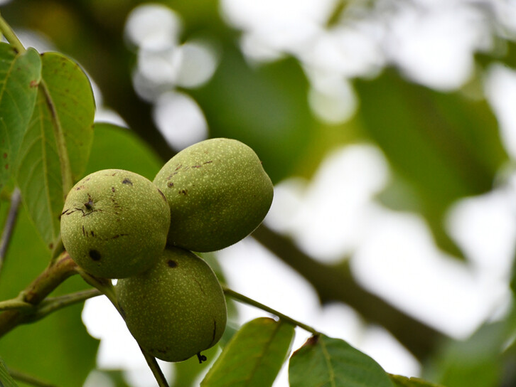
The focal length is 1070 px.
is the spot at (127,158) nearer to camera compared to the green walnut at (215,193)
no

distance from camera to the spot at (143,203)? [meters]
0.373 m.

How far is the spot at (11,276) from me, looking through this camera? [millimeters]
Close to 576 mm.

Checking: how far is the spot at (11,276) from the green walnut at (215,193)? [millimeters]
roughly 211 mm

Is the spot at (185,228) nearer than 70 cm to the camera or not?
yes

